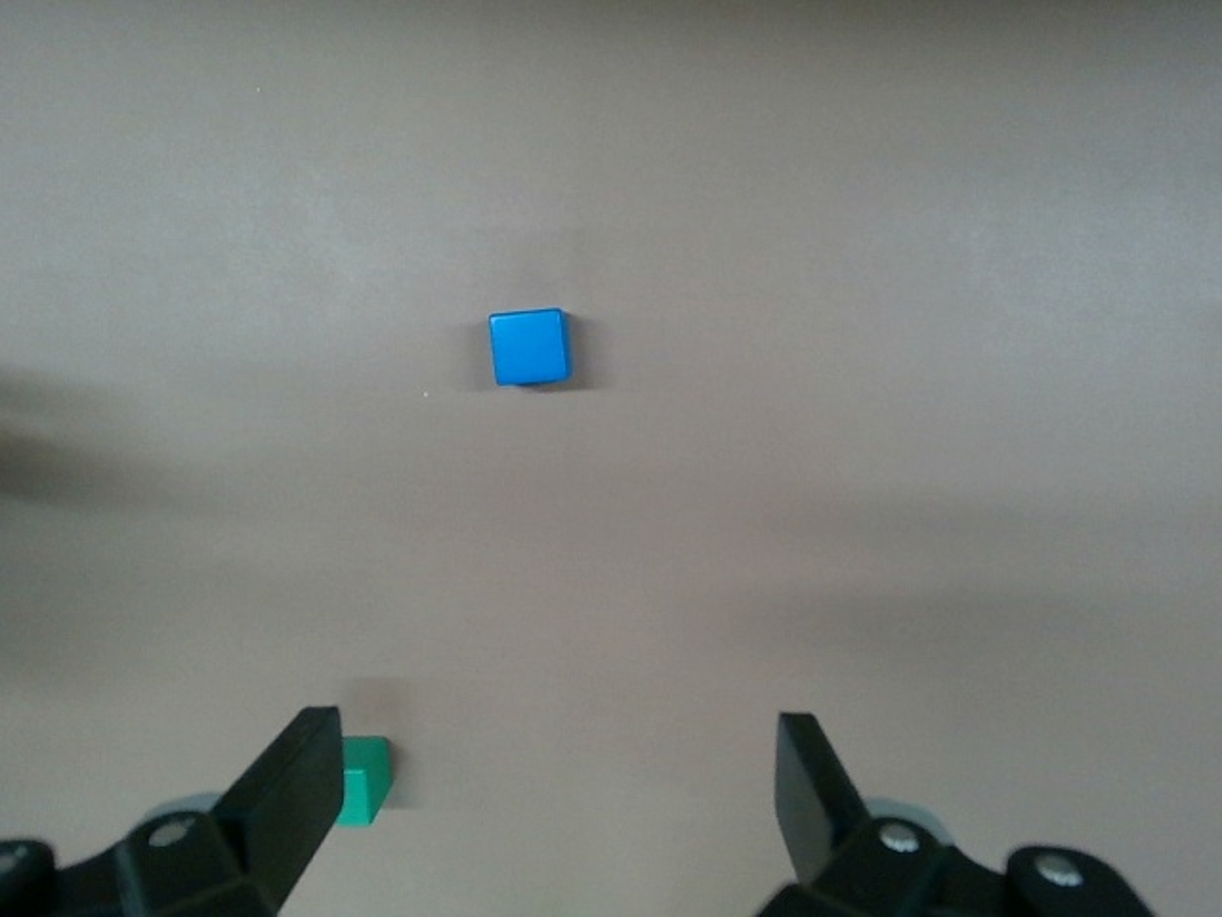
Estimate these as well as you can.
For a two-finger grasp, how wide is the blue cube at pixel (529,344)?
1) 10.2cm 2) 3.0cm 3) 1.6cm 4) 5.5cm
4
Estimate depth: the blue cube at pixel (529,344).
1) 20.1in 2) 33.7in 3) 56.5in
1
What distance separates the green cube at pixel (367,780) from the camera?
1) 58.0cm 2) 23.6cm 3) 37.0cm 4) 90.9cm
1
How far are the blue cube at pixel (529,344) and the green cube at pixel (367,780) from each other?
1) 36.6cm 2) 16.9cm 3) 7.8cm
1
